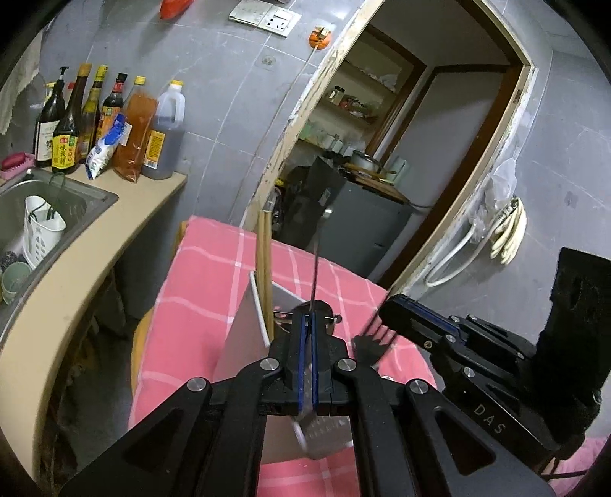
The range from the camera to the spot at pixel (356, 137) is 181.0cm.
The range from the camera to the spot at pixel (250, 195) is 65.0cm.
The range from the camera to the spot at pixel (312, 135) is 169.8cm.
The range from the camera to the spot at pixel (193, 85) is 42.9cm.
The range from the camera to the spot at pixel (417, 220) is 119.4cm.
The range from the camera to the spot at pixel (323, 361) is 8.4cm.
